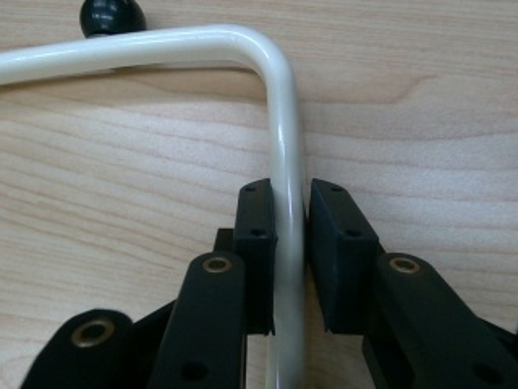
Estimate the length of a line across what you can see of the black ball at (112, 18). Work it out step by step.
Actual span ~ 2.2 cm
Endpoints: (80, 18), (144, 18)
Apparent span = 144 - 80 = 64 px
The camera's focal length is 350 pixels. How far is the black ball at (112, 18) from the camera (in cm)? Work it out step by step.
Distance from the camera = focal length * actual span / apparent span = 350 * 2.2 / 64 = 12.0 cm
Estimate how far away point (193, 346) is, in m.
0.051
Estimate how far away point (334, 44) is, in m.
0.136
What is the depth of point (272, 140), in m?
0.099
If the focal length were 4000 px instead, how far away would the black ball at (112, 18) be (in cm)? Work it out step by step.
Distance from the camera = focal length * actual span / apparent span = 4000 * 2.2 / 64 = 137.5 cm
